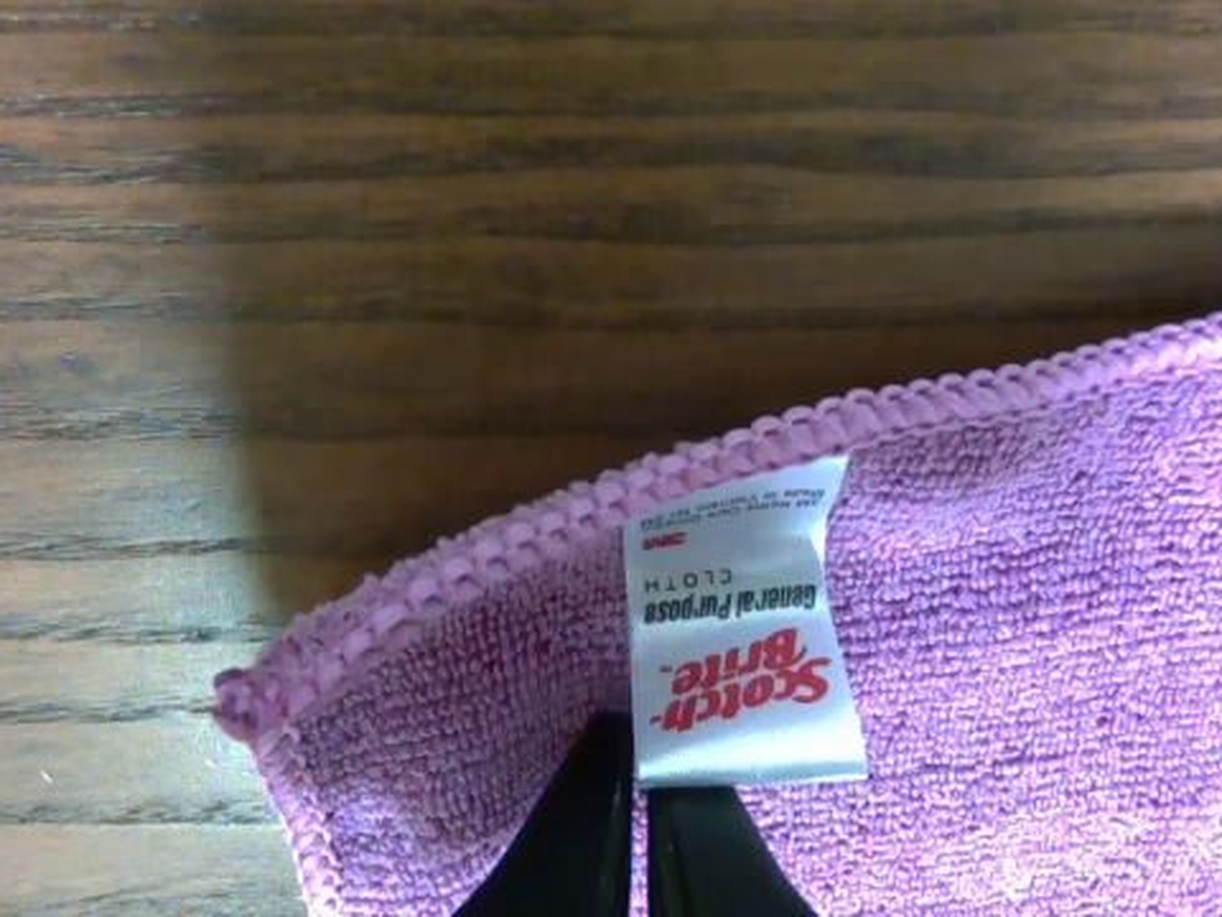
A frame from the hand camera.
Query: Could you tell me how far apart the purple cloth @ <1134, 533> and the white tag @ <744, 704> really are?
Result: Approx. 1.9 inches
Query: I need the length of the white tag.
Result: Approx. 1.1 inches
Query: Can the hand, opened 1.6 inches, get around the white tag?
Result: Yes
